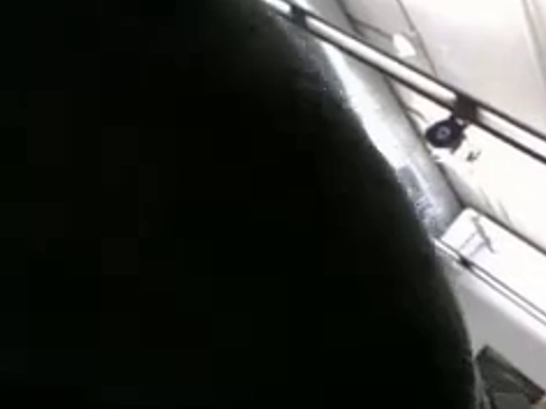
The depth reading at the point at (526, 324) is 4.98 meters.
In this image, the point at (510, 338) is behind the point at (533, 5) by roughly 1.46 meters.
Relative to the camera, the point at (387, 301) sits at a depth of 0.13 meters.
